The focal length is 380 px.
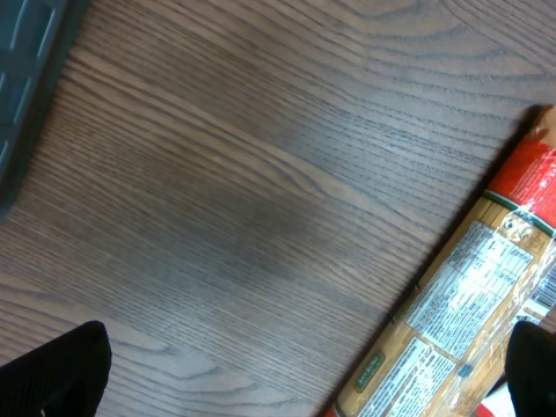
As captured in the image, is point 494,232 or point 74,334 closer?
point 74,334

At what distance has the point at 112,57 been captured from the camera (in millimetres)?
239

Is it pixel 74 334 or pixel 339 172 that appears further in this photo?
pixel 339 172

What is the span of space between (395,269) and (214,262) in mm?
126

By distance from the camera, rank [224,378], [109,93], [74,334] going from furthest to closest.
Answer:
1. [224,378]
2. [109,93]
3. [74,334]

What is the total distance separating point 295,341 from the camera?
0.895 feet

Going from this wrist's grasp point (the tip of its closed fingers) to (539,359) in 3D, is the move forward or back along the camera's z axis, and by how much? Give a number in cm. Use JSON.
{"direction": "back", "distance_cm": 2.3}

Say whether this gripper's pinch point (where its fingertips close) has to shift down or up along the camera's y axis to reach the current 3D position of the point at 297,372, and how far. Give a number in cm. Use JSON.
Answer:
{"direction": "down", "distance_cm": 8.8}

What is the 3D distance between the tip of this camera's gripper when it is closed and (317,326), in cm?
18.4

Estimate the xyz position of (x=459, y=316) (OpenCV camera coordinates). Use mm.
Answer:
(115, 69, 230)

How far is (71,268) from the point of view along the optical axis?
0.268 m

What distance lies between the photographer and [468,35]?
0.749 feet

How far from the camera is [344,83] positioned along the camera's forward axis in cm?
23.7

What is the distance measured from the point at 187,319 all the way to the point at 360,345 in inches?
5.01

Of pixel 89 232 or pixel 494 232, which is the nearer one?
pixel 494 232

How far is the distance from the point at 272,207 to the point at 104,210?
112 millimetres

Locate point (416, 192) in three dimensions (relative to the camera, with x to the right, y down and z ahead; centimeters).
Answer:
(9.4, -1.1, 24.8)

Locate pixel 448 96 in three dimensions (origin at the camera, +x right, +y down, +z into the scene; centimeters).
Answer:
(11.1, -7.2, 23.6)

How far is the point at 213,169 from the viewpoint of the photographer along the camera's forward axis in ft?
0.823

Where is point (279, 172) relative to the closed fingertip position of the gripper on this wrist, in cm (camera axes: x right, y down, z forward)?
(-0.4, -5.8, 15.4)

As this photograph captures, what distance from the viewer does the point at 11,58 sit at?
0.591ft

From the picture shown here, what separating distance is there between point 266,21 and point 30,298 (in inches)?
9.75

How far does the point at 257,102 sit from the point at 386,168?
0.094m

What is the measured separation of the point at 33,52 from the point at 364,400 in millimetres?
281

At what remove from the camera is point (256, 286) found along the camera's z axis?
0.266 m

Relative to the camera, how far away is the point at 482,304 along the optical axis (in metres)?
0.227

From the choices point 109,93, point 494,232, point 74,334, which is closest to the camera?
point 74,334
